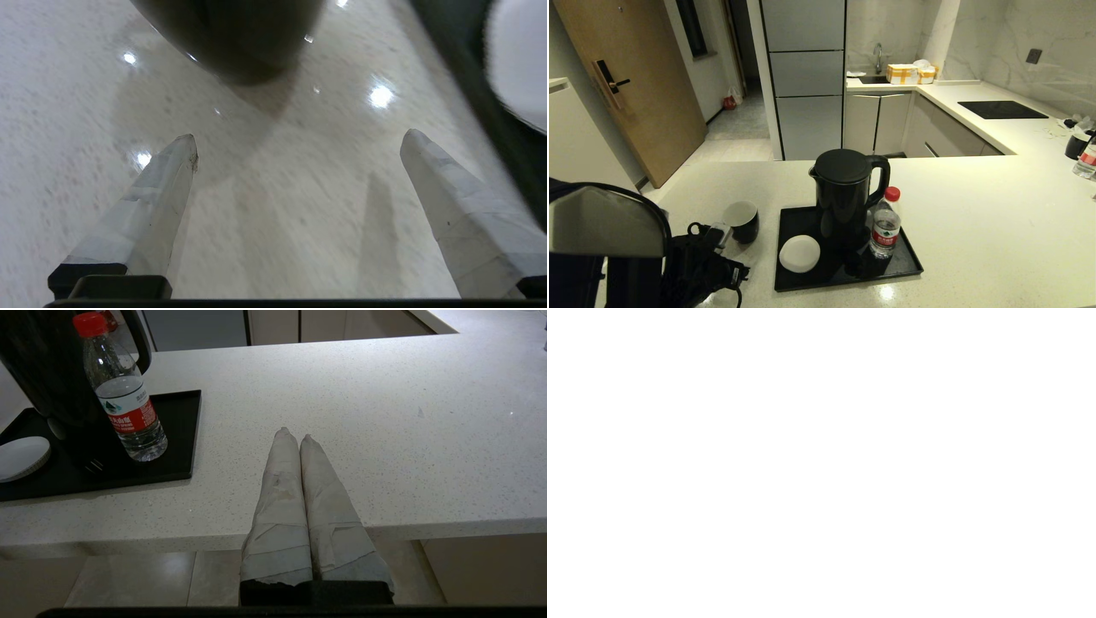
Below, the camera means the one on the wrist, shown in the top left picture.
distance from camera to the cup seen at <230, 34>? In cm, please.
Around 11.0 cm.
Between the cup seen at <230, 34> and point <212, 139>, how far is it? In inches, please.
Around 2.8 in.
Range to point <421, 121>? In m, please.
Around 0.157 m.
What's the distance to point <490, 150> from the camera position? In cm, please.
Around 14.9 cm.
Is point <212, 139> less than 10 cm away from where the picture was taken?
No.
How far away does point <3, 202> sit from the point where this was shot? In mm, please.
Around 165 mm.
